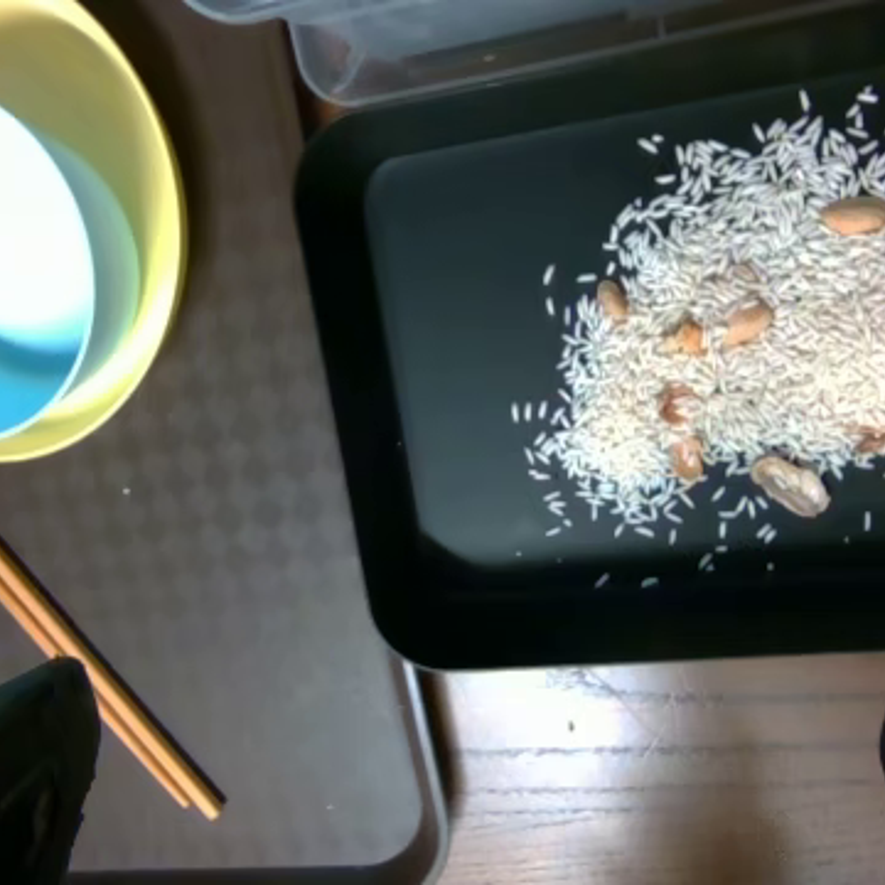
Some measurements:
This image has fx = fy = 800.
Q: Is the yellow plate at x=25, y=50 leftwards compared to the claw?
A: yes
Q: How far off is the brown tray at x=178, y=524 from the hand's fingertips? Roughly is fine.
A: 0.26 metres
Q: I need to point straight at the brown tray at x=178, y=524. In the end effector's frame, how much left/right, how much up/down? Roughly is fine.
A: 0.13 metres left, 0.10 metres down
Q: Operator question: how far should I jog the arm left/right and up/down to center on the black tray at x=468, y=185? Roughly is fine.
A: 0.01 metres left, 0.04 metres up
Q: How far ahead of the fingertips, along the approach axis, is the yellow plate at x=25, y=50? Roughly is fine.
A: 0.25 metres
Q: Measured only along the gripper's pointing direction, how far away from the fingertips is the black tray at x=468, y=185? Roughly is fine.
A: 0.22 metres
